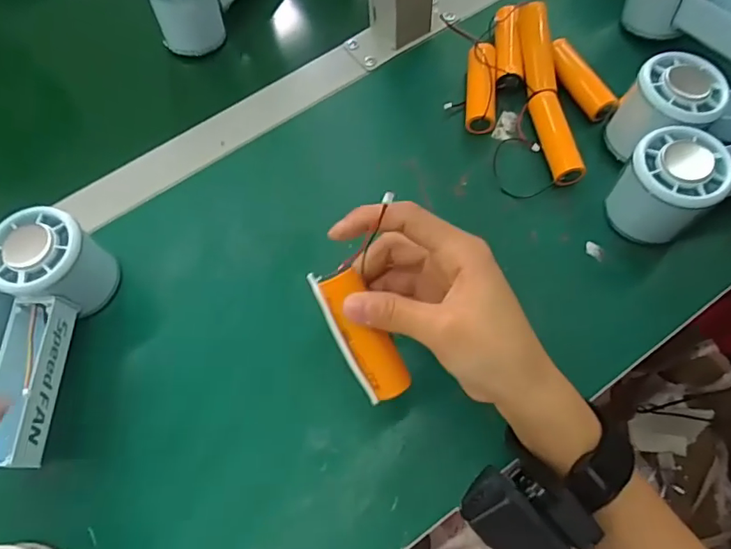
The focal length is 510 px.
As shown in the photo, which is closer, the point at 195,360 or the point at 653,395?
the point at 195,360

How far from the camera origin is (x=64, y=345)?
321 mm

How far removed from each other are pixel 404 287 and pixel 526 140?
178 millimetres

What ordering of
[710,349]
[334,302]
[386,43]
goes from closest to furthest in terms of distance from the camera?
[334,302], [386,43], [710,349]

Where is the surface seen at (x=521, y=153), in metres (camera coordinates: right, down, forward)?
(0.118, -0.091, 0.384)

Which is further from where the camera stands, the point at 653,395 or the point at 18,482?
the point at 653,395

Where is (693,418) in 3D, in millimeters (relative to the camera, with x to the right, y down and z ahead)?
(482, 211, 742)

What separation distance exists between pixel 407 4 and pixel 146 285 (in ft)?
0.955

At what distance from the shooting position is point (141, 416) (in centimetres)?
33.2

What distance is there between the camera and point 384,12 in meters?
0.420

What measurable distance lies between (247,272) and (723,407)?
2.461 ft

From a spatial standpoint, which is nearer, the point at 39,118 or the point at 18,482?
the point at 18,482

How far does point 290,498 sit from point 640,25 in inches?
17.69

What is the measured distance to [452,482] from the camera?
0.948ft

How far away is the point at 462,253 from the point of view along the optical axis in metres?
0.250

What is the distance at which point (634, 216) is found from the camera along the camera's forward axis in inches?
13.48

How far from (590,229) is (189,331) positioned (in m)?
0.291

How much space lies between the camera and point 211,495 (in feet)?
1.025

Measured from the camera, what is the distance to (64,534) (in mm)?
293

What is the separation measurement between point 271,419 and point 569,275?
0.224m

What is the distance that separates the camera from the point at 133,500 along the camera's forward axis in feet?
1.012

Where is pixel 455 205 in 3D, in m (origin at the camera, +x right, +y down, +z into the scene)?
(0.065, -0.050, 0.362)

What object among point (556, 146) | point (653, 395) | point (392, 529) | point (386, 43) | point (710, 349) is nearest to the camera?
point (392, 529)
